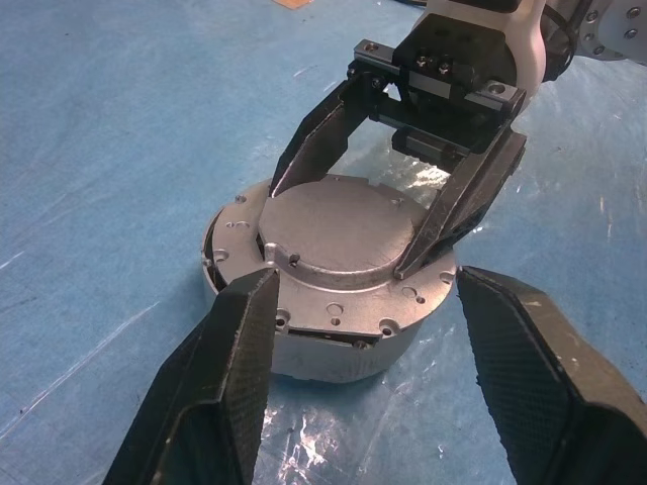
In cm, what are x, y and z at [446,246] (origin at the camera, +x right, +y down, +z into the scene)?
(4.3, 0.0, 14.0)

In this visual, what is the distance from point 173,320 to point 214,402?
0.373 ft

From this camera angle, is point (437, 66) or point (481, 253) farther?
point (481, 253)

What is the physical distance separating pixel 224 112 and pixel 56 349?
16.7cm

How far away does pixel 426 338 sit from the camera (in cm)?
18.3

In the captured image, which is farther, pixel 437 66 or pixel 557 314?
pixel 437 66

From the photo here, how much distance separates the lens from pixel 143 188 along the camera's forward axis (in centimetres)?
20.2

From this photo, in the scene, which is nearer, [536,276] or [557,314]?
[557,314]

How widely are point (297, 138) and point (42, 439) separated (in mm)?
140

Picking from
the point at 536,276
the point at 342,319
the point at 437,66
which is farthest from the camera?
the point at 536,276

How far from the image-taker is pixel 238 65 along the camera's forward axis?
0.294 m

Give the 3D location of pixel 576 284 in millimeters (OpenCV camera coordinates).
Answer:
(146, 23, 227)

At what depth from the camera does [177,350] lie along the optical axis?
0.071m

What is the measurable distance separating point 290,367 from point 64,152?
0.170m

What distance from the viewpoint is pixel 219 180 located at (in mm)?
216

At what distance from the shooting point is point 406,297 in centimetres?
13.1

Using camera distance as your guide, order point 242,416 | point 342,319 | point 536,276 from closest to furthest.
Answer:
1. point 242,416
2. point 342,319
3. point 536,276

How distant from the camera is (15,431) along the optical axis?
0.430ft

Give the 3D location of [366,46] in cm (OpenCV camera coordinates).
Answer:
(1.8, -8.5, 17.0)

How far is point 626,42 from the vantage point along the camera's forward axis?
0.685 feet

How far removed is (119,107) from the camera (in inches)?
9.34

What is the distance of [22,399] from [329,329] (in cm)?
11.1

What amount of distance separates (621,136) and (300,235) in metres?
0.360
